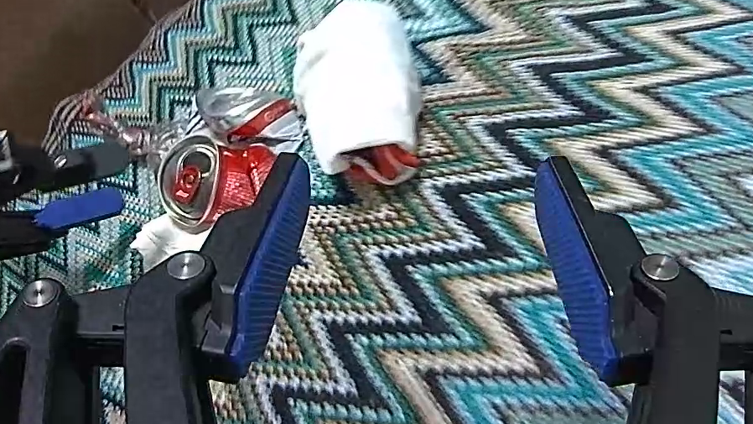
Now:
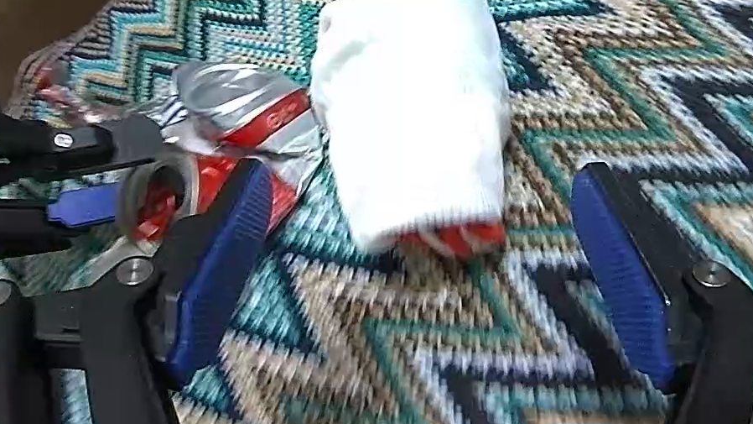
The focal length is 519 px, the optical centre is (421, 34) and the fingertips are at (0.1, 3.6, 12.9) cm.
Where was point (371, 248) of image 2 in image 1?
[335, 187]
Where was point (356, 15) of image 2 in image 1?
[318, 38]
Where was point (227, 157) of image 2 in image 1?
[238, 147]
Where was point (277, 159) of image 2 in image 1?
[271, 143]
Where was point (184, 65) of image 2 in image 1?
[198, 93]
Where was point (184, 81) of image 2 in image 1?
[202, 101]
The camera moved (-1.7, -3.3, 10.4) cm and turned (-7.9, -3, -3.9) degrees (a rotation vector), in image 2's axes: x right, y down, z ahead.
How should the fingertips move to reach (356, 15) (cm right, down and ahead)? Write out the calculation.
Match in image 1: (318, 38)
Lens distortion: small
With the camera's turn undone = (318, 38) rotated by (7.9, 3, 3.9) degrees = (348, -40)
Shift in y = -40 - 15 = -55 px
Pixels from centre = -40 - 34 = -74 px
Depth = (focal length × move down - pixels from centre × move ahead) / shift = (519 × (-3.3) - (-74) × 10.4) / (-55) = (-1712.7 - (-769.6)) / (-55) = -943.1 / (-55) = 17.1 cm
Right of the camera = (x - centre x) × depth / focal length = (356 - 421) × 17.1 / 519 = -2.1 cm
Down from the camera = (y - centre y) × depth / focal length = (15 - 34) × 17.1 / 519 = -0.6 cm
Offset = (right, down, depth) - fingertips = (-2.1, -0.6, 17.1) - (0.1, 3.6, 12.9) = (-2.2, -4.2, 4.2) cm
Between the fingers? no
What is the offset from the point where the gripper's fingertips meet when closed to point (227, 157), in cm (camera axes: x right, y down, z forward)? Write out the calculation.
Match in image 1: (238, 147)
Lens distortion: noticeable, but triangulation still works here
With the camera's turn undone = (238, 147) rotated by (7.9, 3, 3.9) degrees = (266, 61)
Shift in y = 61 - 157 = -96 px
Pixels from centre = 61 - 34 = 27 px
Depth = (focal length × move down - pixels from centre × move ahead) / shift = (519 × (-3.3) - 27 × 10.4) / (-96) = (-1712.7 - 280.8) / (-96) = -1993.5 / (-96) = 20.8 cm
Right of the camera ≈ -8.3 cm
Down from the camera ≈ 5.3 cm
Offset = (right, down, depth) - fingertips = (-8.3, 5.3, 20.8) - (0.1, 3.6, 12.9) = (-8.4, 1.7, 7.9) cm
Between the fingers? no
